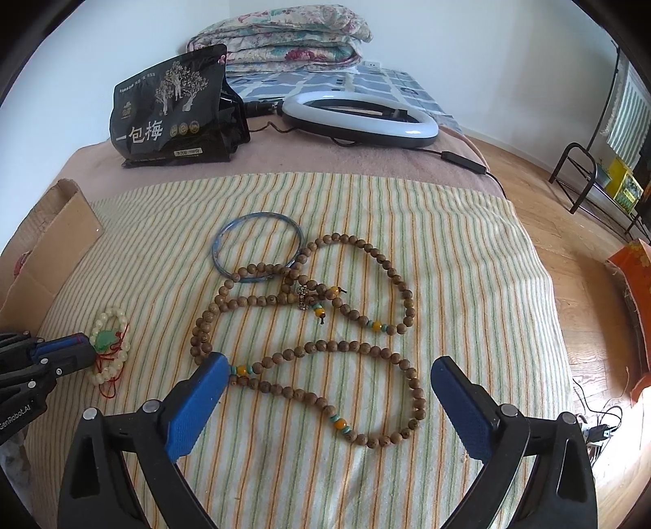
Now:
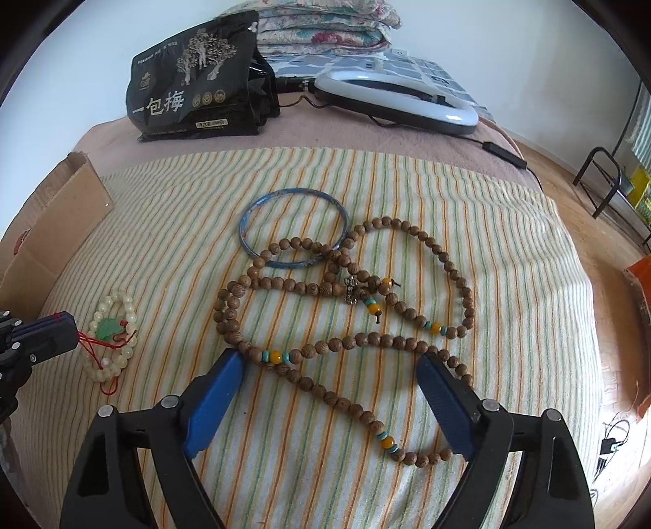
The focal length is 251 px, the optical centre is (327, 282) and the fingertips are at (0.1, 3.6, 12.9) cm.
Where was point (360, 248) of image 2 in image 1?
[313, 261]
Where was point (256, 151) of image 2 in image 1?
[227, 179]
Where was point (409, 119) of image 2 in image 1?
[367, 137]
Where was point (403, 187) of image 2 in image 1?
[355, 205]
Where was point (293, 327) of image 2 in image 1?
[255, 334]
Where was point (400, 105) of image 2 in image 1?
[359, 125]
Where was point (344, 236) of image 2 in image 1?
[298, 252]
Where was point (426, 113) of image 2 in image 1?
[384, 131]
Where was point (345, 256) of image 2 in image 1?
[296, 270]
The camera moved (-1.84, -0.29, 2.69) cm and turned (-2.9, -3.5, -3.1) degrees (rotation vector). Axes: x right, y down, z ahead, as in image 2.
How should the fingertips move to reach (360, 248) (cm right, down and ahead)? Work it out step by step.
In image 1: (313, 261)
Lens distortion: small
Without the rotation = (313, 261) rotated by (2.9, 3.5, 3.1) degrees = (330, 248)
Shift in x = 330 − 360 = -30 px
Pixels from centre = 330 − 327 = 3 px
Depth = (focal length × move right − pixels from centre × move ahead) ÷ shift = (251 × (-1.84) − 3 × 2.69) ÷ (-30) = (-461.84 − 8.07) ÷ (-30) = -469.91 ÷ (-30) = 15.7 cm
Right of the camera = (x − centre x) × depth ÷ focal length = (360 − 327) × 15.7 ÷ 251 = 2.1 cm
Down from the camera = (y − centre y) × depth ÷ focal length = (248 − 282) × 15.7 ÷ 251 = -2.1 cm
Offset = (right, down, depth) − fingertips = (2.1, -2.1, 15.7) − (0.1, 3.6, 12.9) = (2.0, -5.7, 2.8) cm
Between the fingers? no
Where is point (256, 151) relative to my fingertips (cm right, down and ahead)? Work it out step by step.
In image 1: (227, 179)
Lens distortion: too large to triangulate
Depth by eye ≈ 20.4 cm
Right of the camera ≈ -6.6 cm
Down from the camera ≈ -12.2 cm
Offset = (right, down, depth) − fingertips = (-6.6, -12.2, 20.4) − (0.1, 3.6, 12.9) = (-6.7, -15.8, 7.5) cm
Between the fingers? no
